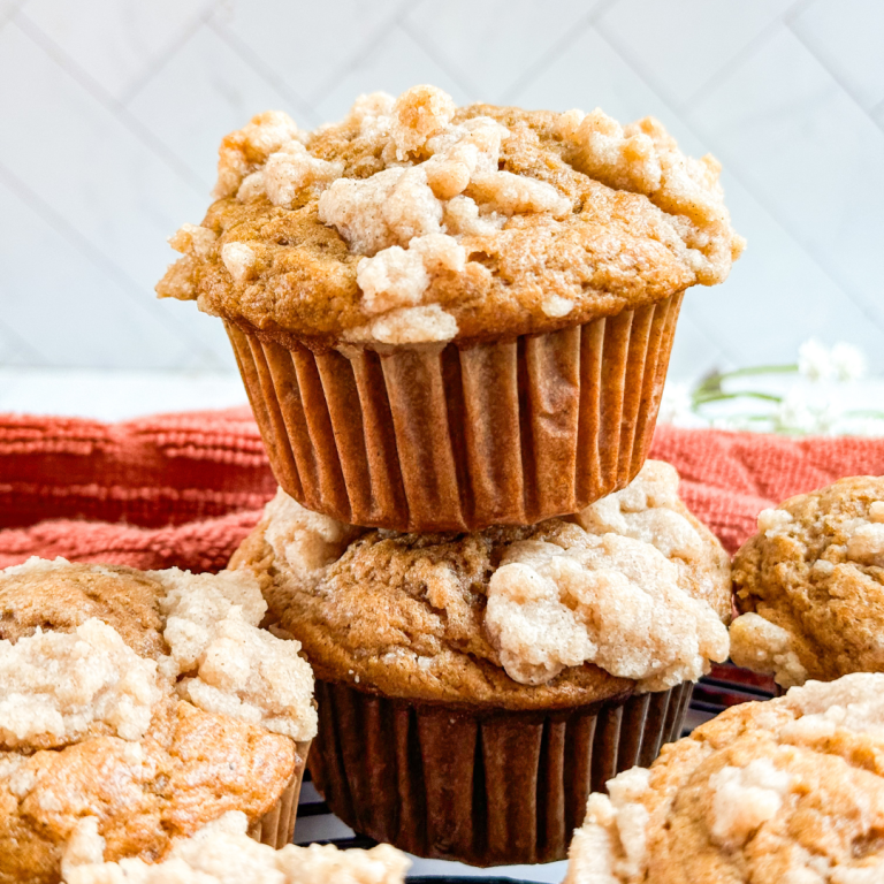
What is the distance between the camera and the muffin seen at <451, 302>? In centimeters, please. Number only.
=> 18.6
Let me check the distance from the brown paper baking cup seen at <462, 420> to the muffin seen at <451, 302>. In centimeters, please. Number only.
=> 2.2
does the camera sit more than 40cm from pixel <288, 589>
=> Nope.
